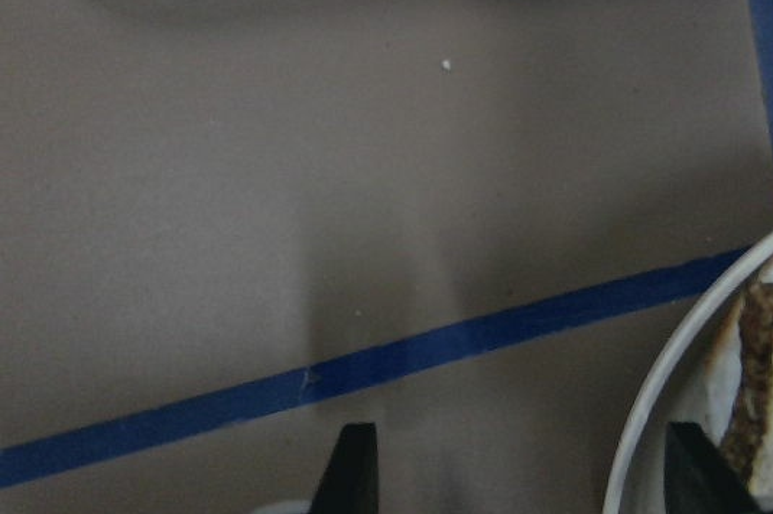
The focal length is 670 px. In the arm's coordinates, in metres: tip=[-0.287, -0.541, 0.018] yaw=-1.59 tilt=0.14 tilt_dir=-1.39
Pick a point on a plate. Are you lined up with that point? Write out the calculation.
Plate: at (672, 394)
Where the gripper would land: (501, 420)
Error right in the picture ≈ 0.042 m
Error up in the picture ≈ 0.010 m
Picture right, in the arm's axes = (cos(yaw), sin(yaw)) = (cos(-1.59), sin(-1.59)) = (-0.019, -1.000)
Picture up, in the arm's axes = (-sin(yaw), cos(yaw)) = (1.000, -0.019)
Move = error right × picture right + error up × picture up = 0.042 × (-0.019, -1.000) + 0.010 × (1.000, -0.019) = (0.009, -0.042) m
Goal = tip + move = (-0.287, -0.541) + (0.009, -0.042) = (-0.278, -0.583) m
Length of the move = √(0.009² + (-0.042)²) = 0.043 m
Lined up (within 0.02 m)? 0.043 ≥ 0.02, so no
